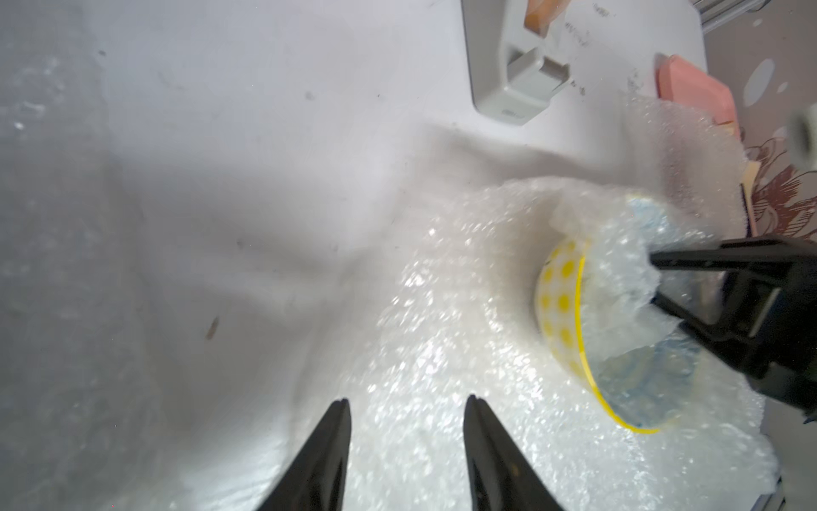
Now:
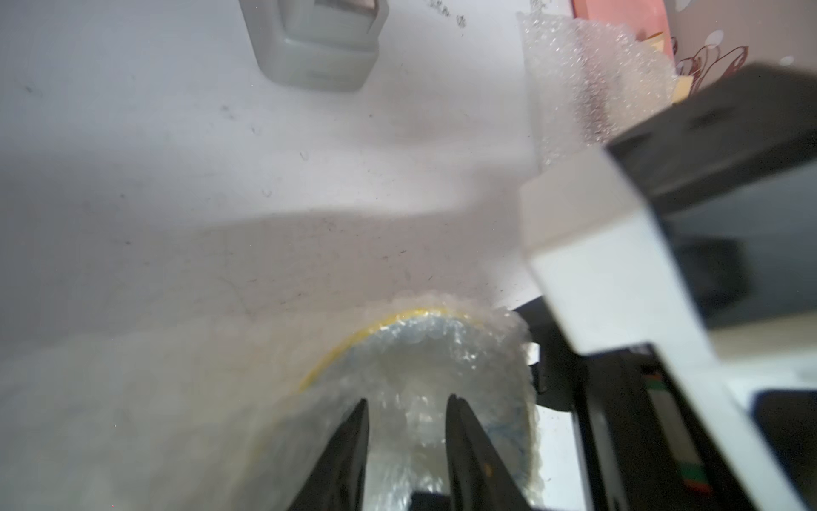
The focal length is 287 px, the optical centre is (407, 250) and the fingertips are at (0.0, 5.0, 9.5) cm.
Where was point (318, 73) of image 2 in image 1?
[509, 111]
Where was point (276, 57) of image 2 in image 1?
[491, 99]
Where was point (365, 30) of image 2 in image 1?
[552, 89]
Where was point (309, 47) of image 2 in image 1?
[516, 94]
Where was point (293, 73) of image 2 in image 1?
[495, 110]
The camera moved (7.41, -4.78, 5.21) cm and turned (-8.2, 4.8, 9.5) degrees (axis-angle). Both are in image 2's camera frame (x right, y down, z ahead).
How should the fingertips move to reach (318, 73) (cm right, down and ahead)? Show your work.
Same point in image 1: (509, 111)
Lens distortion: small
Corrected for the turn = (509, 111) rotated by (8.2, -4.8, -9.5) degrees = (461, 46)
Disparity in x = 461 − 318 = 143 px
Pixels from centre = 461 − 407 = 54 px
Depth = (focal length × move right − pixels from centre × move ahead) ÷ disparity = (287 × 7.41 − 54 × 5.21) ÷ 143 = (2126.67 − 281.34) ÷ 143 = 1845.33 ÷ 143 = 12.9 cm
Right of the camera ≈ -4.0 cm
Down from the camera ≈ -7.5 cm
Offset = (right, down, depth) − fingertips = (-4.0, -7.5, 12.9) − (0.0, 5.0, 9.5) = (-4.0, -12.5, 3.4) cm
Between the fingers? no
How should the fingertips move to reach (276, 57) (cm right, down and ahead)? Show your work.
Same point in image 1: (491, 99)
Lens distortion: small
Corrected for the turn = (491, 99) rotated by (8.2, -4.8, -9.5) degrees = (441, 34)
Disparity in x = 441 − 276 = 165 px
Pixels from centre = 441 − 407 = 34 px
Depth = (focal length × move right − pixels from centre × move ahead) ÷ disparity = (287 × 7.41 − 34 × 5.21) ÷ 165 = (2126.67 − 177.14) ÷ 165 = 1949.53 ÷ 165 = 11.8 cm
Right of the camera ≈ -5.4 cm
Down from the camera ≈ -7.5 cm
Offset = (right, down, depth) − fingertips = (-5.4, -7.5, 11.8) − (0.0, 5.0, 9.5) = (-5.4, -12.5, 2.3) cm
Between the fingers? no
